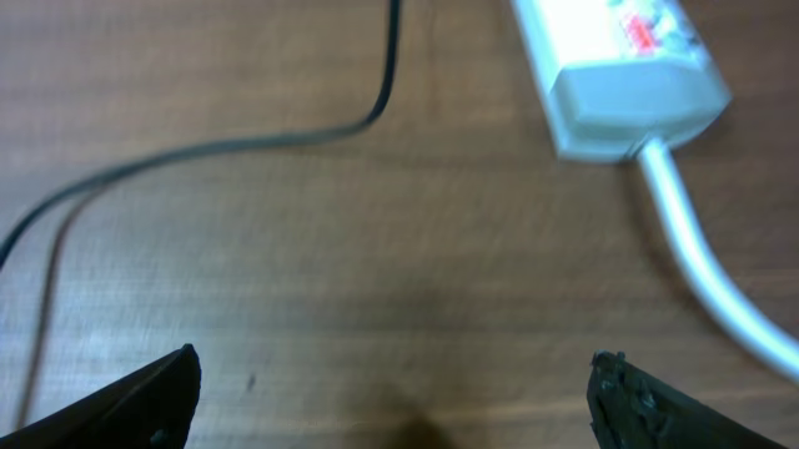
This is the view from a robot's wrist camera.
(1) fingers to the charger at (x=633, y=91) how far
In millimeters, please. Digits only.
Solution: 142
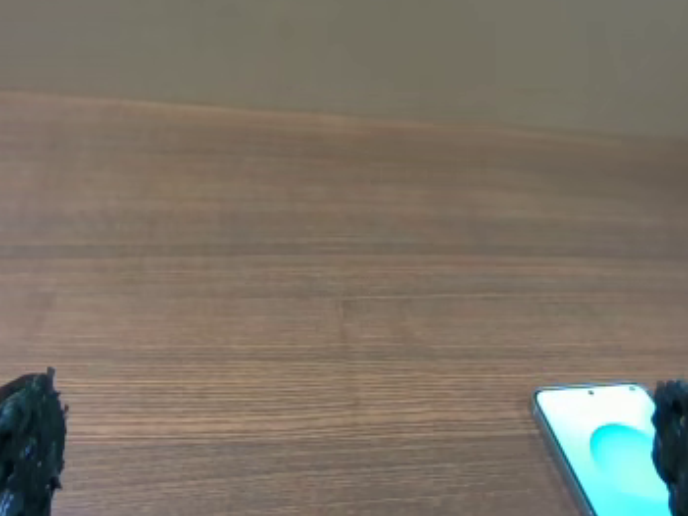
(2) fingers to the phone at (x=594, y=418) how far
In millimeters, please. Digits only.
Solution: 266
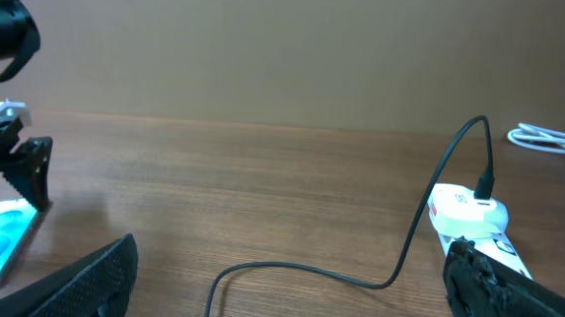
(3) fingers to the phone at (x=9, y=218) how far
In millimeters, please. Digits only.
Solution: 433
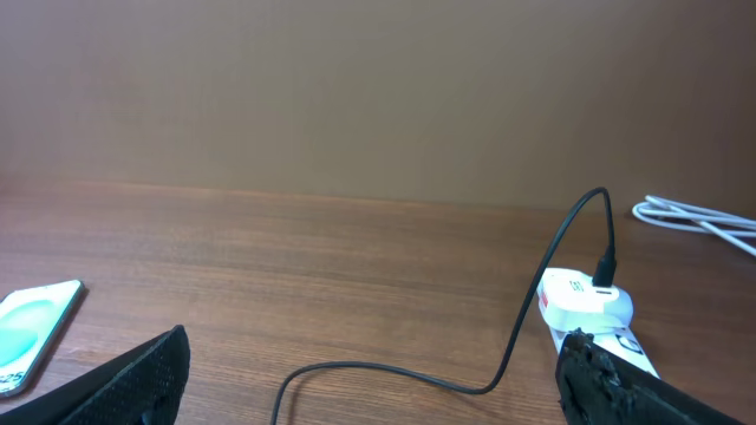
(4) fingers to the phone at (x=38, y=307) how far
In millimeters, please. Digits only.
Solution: 437
